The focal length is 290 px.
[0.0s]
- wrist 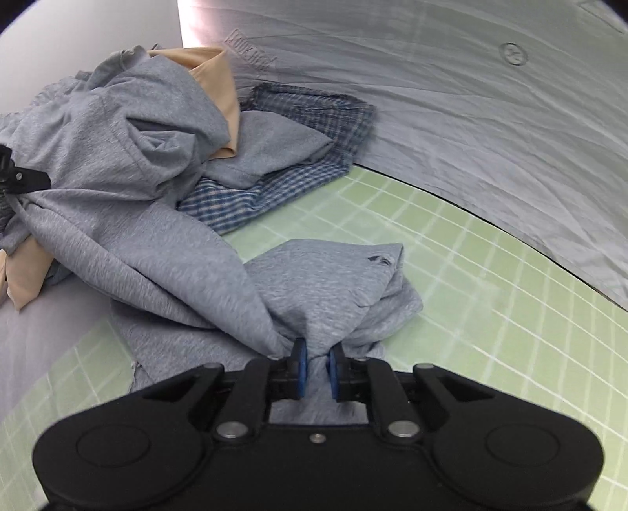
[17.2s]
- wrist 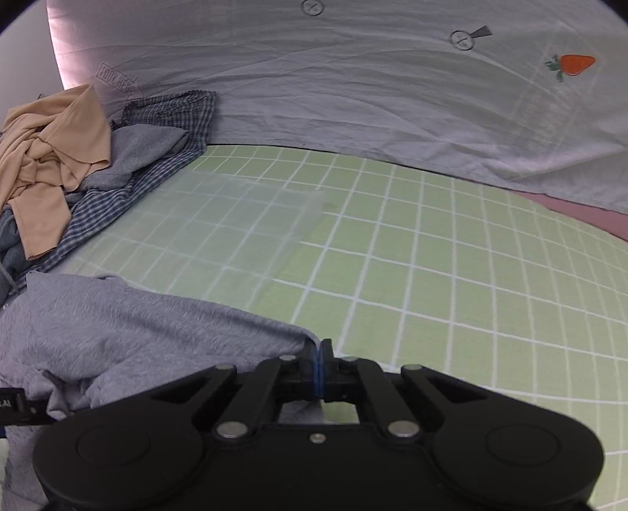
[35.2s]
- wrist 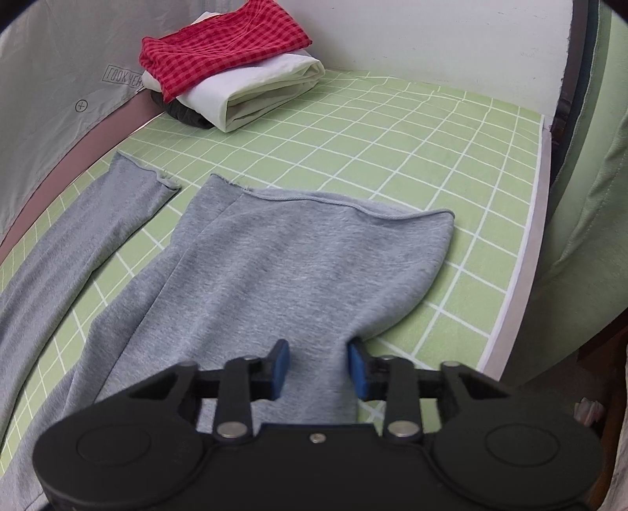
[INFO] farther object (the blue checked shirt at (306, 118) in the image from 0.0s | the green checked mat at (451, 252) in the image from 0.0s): blue checked shirt
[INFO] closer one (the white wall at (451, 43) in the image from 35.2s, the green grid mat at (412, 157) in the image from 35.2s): green grid mat
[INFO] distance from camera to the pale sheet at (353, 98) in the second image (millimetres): 324
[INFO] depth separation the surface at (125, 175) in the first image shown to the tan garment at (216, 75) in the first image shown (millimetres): 82
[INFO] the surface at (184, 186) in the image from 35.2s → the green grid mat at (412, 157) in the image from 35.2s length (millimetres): 245
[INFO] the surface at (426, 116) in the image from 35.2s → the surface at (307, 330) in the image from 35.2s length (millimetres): 317
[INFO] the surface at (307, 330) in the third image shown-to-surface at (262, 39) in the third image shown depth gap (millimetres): 164
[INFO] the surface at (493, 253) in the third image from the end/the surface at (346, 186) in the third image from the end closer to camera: surface at (493, 253) in the third image from the end
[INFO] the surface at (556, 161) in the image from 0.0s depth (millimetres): 229
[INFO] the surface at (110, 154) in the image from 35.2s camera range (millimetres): 423
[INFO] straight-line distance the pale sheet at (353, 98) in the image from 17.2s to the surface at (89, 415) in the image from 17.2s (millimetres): 388
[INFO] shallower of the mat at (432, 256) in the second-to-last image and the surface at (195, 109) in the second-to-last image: mat at (432, 256) in the second-to-last image
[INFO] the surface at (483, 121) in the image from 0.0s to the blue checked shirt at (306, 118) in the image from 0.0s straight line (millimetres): 242
